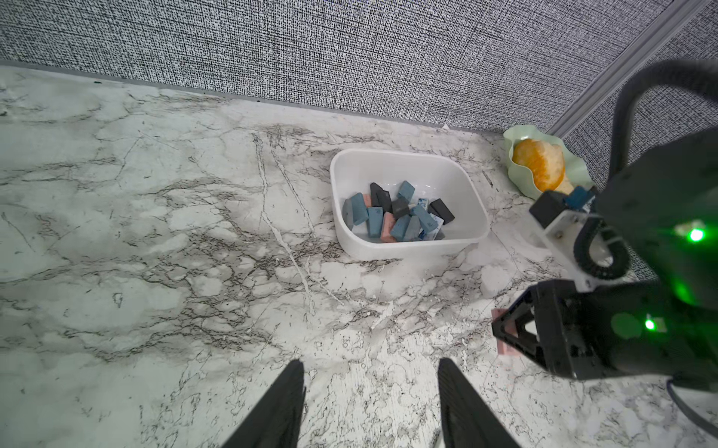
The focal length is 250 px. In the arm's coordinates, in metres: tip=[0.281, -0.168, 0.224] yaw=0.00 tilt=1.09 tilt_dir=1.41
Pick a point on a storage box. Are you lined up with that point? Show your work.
Storage box: pixel (388, 166)
Spot straight below the gripper: (305, 395)
Error right in the picture ~ 0.091 m
Error up in the picture ~ 0.304 m
Picture right, in the arm's axes = (cos(yaw), sin(yaw)) = (cos(0.00), sin(0.00)) = (1.000, 0.000)
Picture up, in the arm's axes = (-sin(yaw), cos(yaw)) = (0.000, 1.000)
Move = error right * picture right + error up * picture up = 0.091 * (1.000, 0.000) + 0.304 * (0.000, 1.000) = (0.091, 0.304) m
New position = tip + move = (0.281, -0.168) + (0.091, 0.304) = (0.372, 0.136) m
Length of the move = sqrt(0.091**2 + 0.304**2) = 0.317 m
Lined up (within 0.02 m)? 0.317 >= 0.02, so no
